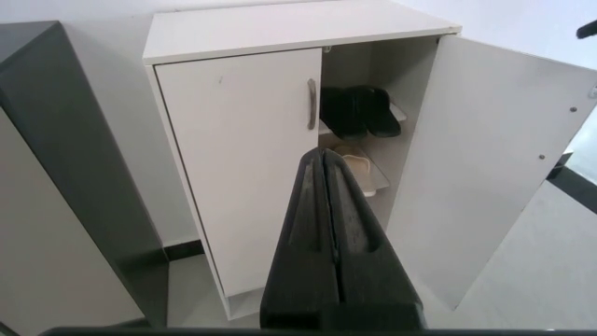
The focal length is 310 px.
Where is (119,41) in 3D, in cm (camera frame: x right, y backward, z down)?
(-34.9, -61.2, -26.0)

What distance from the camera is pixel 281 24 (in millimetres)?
510

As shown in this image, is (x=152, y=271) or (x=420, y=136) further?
(x=152, y=271)

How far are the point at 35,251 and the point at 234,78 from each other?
0.460m

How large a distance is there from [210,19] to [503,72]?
1.604 ft

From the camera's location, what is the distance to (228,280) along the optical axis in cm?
74.6

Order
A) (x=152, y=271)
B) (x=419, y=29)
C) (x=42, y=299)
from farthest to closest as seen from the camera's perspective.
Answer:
(x=152, y=271) → (x=42, y=299) → (x=419, y=29)

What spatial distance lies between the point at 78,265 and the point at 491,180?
0.762 metres

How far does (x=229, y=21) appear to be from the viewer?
53.5 centimetres

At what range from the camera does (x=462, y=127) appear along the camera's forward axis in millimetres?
549

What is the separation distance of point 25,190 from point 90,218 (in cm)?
10.8

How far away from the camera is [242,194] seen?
0.586 metres

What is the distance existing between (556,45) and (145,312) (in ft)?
4.675

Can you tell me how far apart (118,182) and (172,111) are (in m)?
0.355

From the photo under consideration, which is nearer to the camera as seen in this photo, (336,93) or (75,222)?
(75,222)

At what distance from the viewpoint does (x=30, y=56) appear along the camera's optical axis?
44.9cm

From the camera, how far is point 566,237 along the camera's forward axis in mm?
1126

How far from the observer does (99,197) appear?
58.9cm

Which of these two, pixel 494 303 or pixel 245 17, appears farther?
pixel 494 303

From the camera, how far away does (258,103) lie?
47.8 cm

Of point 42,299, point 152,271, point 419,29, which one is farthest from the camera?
point 152,271

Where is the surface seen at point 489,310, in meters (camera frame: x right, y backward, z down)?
(0.586, -0.927, 0.417)

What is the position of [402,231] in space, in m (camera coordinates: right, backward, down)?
(0.274, -0.791, 0.150)
